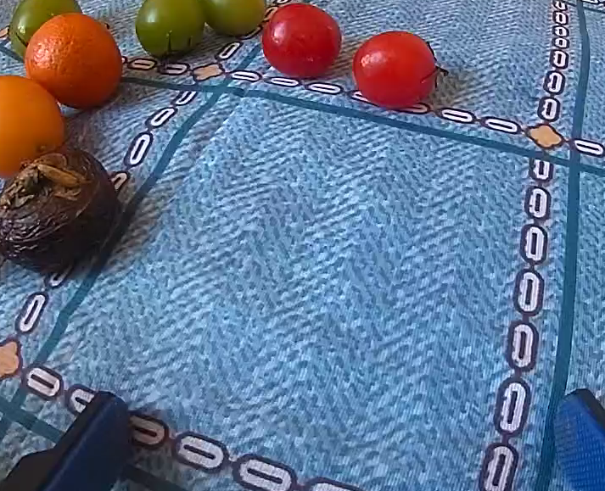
Query: please estimate depth for pixel (523, 228)
No need to be exact. Reply in plain English.
Result: The distance from the camera to pixel (523, 228) is 6 inches.
Query: From where this photo was taken, how far away is pixel (116, 436)? No need to be exact. Reply in plain English.
Result: Pixel (116, 436) appears at a camera distance of 4 inches.
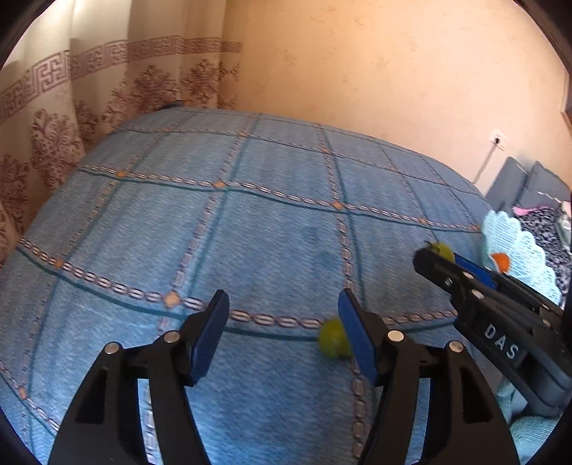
Query: please estimate depth for pixel (390, 347)
No need to be exact. Reply in plain English.
Result: The distance from the camera to pixel (390, 347) is 3 inches.
Query: From where this photo was taken, how far away is pixel (402, 345)? No need to be exact. Reply in plain English.
Result: Pixel (402, 345) appears at a camera distance of 3 inches.
